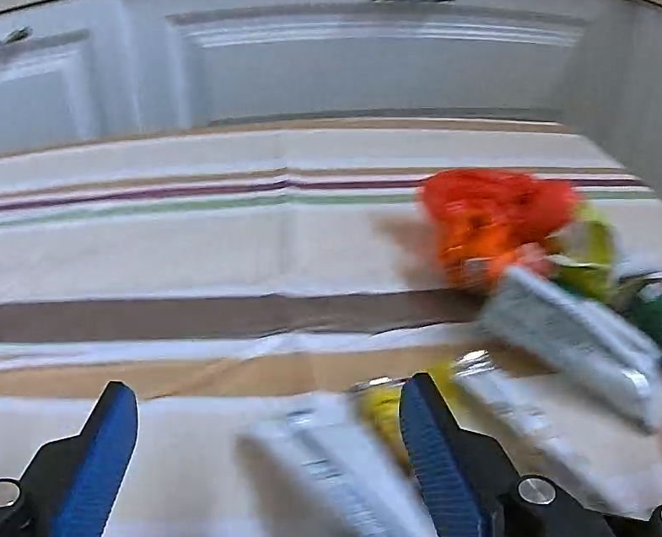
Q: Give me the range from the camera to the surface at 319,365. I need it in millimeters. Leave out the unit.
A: 221
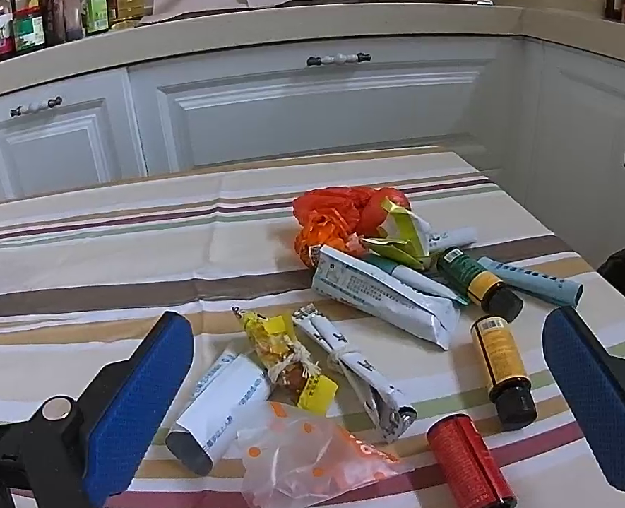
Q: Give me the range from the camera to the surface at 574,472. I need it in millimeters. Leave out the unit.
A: 165
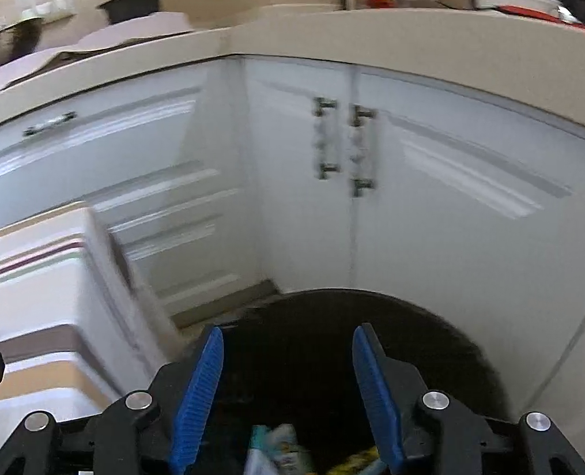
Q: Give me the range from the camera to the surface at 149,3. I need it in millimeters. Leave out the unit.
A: 740
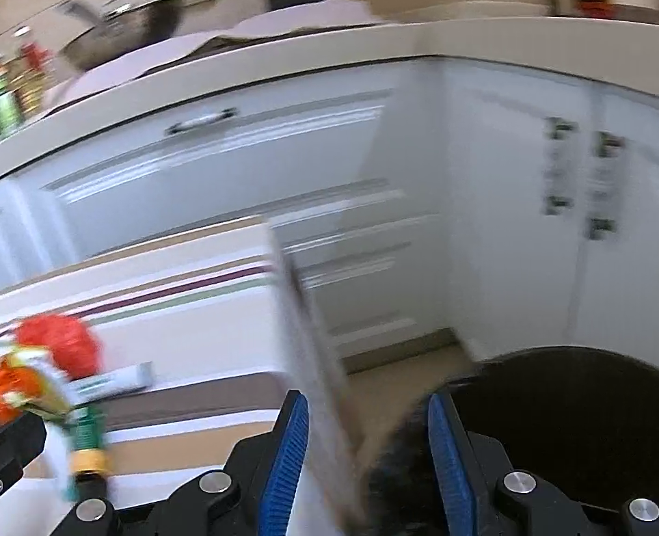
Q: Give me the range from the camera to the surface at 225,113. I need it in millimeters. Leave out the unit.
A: 646
